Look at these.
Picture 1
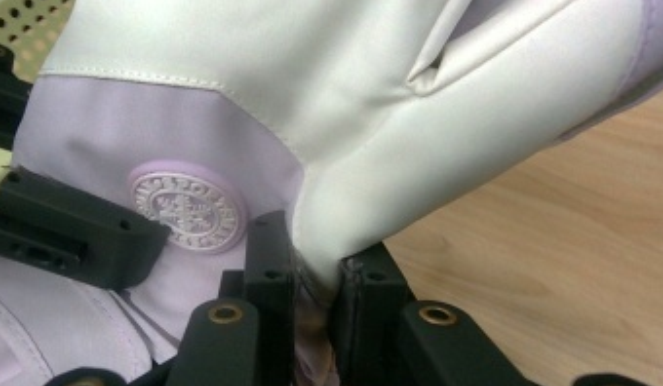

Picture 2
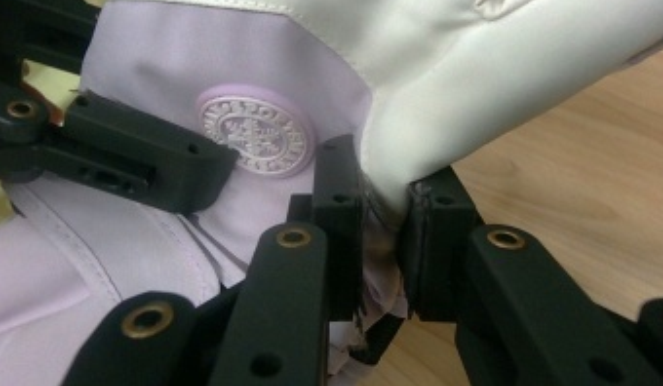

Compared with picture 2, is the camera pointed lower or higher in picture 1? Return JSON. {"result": "higher"}
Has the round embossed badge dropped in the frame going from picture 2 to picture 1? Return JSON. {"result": "yes"}
